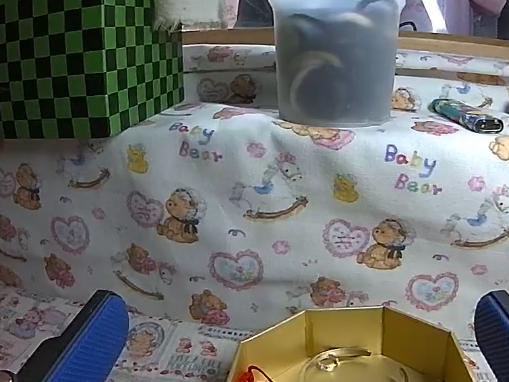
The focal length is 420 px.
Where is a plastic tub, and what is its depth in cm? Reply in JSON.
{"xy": [335, 5], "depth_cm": 23.0}
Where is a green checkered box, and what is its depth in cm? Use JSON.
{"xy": [46, 42], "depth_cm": 20.9}
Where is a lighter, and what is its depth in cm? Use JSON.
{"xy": [473, 118], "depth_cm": 25.1}
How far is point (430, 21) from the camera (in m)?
0.404
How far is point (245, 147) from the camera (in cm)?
24.4
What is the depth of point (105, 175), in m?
0.256
